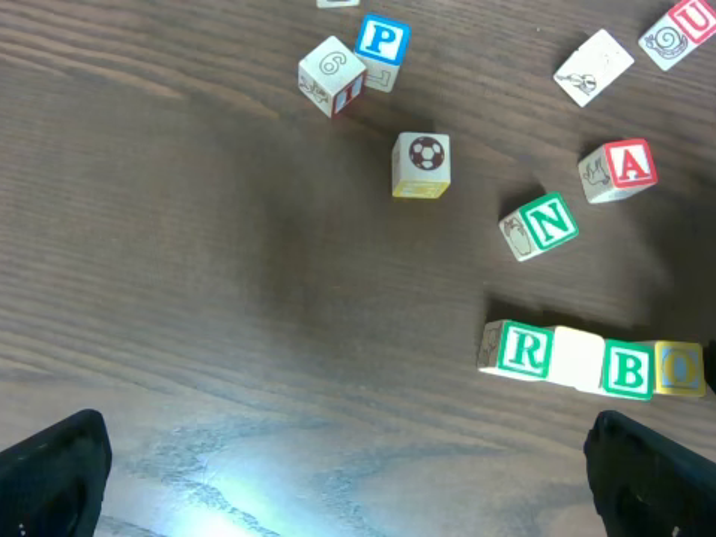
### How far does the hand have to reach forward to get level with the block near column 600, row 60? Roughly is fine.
About 26 centimetres

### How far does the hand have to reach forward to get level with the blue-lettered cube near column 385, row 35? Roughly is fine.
About 26 centimetres

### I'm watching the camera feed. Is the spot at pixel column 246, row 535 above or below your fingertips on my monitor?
Below

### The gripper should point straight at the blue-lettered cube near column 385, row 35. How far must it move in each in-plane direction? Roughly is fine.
Right 3 centimetres, up 7 centimetres

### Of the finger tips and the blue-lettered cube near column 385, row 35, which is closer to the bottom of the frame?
The finger tips

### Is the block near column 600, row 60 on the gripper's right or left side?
Right

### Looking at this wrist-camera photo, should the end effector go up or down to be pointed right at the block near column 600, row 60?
Up

